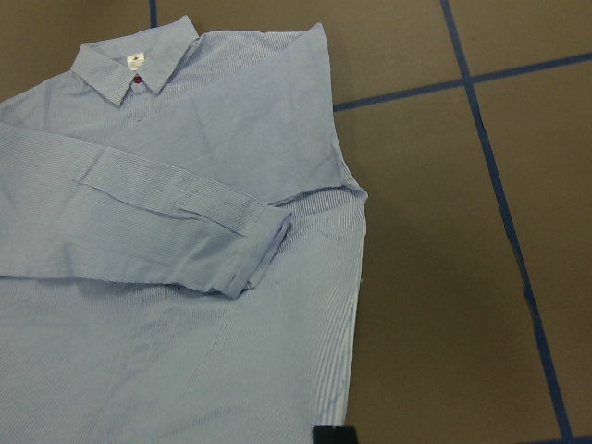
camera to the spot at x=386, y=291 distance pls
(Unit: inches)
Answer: The camera is 18.3 in from the spot at x=386, y=291.
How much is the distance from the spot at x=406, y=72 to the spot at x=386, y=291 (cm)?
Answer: Approximately 27.4 cm.
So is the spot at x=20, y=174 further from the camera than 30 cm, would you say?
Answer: yes
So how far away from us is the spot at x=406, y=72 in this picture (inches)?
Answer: Depth: 21.0 in.
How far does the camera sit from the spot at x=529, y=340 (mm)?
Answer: Roughly 429 mm.
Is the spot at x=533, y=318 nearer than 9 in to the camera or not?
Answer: no
